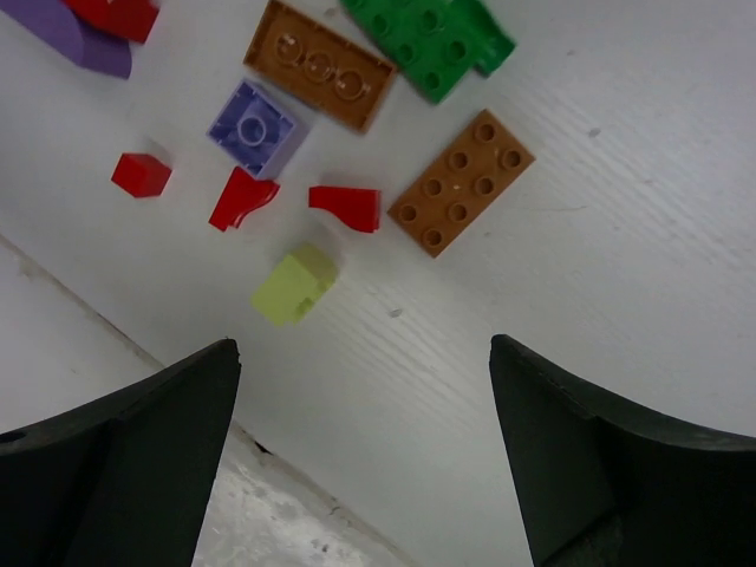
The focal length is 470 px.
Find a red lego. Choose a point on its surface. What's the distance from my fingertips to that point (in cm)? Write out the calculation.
Where the fingertips would meet: pixel (363, 347), depth ≈ 14.9 cm
Red lego: pixel (356, 207), depth ≈ 21.4 cm
Forward = object depth - fingertip depth = 21.4 - 14.9 = 6.5 cm
Right of the fingertips ≈ -0.6 cm
Down from the fingertips ≈ -5.6 cm
Straight-line distance = sqrt(forward^2 + right^2 + down^2) = sqrt(6.5^2 + (-0.6)^2 + (-5.6)^2) = 8.6 cm
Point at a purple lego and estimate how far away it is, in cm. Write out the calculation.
Pixel: (261, 135)
Edge pixels: (225, 106), (289, 158)
Size in the image = sqrt((289 - 225)^2 + (158 - 106)^2) = 82 px
Physical size ≈ 3.5 cm
Distance = focal length * physical size / size in the image = 470 * 3.5 / 82 = 20.1 cm
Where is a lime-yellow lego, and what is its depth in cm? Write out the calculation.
Pixel: (302, 277)
Edge pixels: (267, 318), (323, 253)
Size in the image = sqrt((323 - 267)^2 + (318 - 253)^2) = 86 px
Physical size ≈ 4.2 cm
Distance = focal length * physical size / size in the image = 470 * 4.2 / 86 = 23.0 cm
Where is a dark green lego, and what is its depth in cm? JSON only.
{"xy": [437, 40], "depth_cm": 19.0}
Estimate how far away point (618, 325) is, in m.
0.222
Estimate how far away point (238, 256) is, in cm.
24.6
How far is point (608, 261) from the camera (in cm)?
21.6
